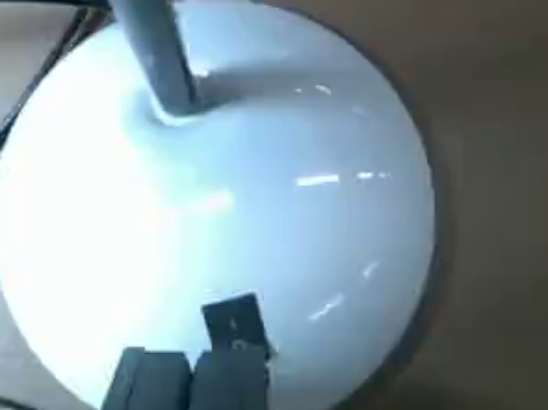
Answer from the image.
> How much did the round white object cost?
The photo can't tell us.
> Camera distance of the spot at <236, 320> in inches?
7.9
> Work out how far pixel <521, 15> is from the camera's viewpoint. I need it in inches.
9.5
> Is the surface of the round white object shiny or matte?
It is shiny, with bright reflections on it.
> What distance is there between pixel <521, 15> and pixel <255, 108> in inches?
3.9
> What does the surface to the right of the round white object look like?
It is a plain, brownish surface.
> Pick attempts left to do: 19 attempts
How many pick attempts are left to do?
19 attempts
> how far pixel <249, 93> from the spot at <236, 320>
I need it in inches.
2.7
